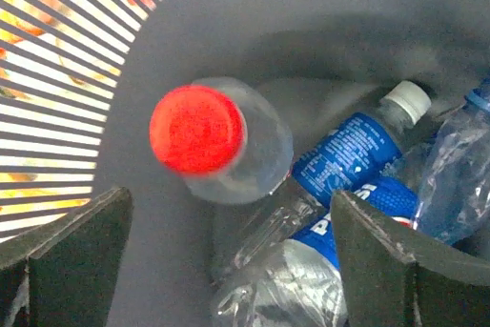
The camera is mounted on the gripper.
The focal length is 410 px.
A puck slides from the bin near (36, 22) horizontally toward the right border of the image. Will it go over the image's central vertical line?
yes
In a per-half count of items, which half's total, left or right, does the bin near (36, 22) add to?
left
